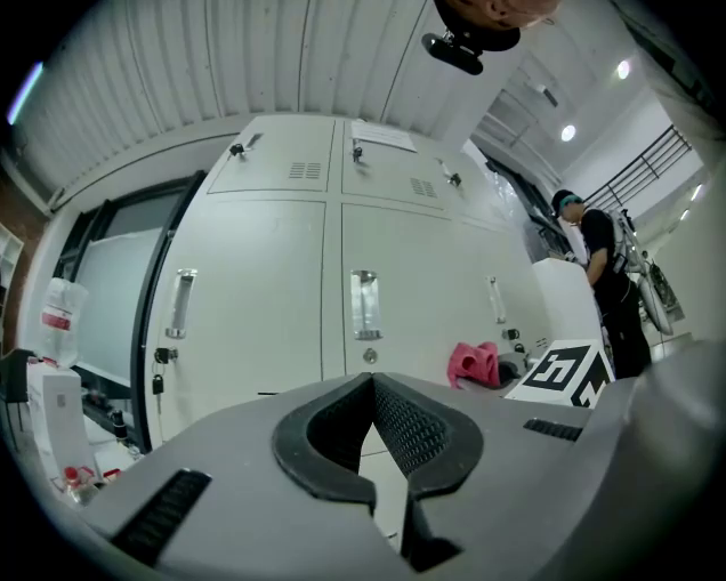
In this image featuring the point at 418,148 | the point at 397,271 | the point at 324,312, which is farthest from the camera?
the point at 418,148

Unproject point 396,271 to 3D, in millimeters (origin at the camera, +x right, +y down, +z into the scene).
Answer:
(57, -33, 289)

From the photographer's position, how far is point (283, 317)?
8.88 inches

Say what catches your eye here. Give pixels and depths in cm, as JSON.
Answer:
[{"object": "locker doors", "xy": [408, 283], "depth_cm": 28.5}, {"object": "cloth", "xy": [476, 364], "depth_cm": 19.9}]

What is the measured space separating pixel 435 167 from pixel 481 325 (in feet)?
1.612

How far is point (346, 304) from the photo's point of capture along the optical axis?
251 millimetres

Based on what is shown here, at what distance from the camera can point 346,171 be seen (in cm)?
35.3

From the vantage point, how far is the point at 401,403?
3.00 inches

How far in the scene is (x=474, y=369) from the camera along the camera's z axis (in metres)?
0.201

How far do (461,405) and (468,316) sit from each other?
0.273 metres

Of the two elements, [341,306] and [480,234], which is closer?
[341,306]

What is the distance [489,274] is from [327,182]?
1.366ft

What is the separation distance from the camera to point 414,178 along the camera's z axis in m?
0.401

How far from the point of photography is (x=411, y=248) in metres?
0.313

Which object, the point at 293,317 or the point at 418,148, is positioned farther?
the point at 418,148

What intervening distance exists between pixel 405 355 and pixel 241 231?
1.107 feet

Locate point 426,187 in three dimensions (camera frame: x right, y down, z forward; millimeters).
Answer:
(165, -271, 397)

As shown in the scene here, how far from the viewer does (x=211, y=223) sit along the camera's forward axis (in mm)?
246
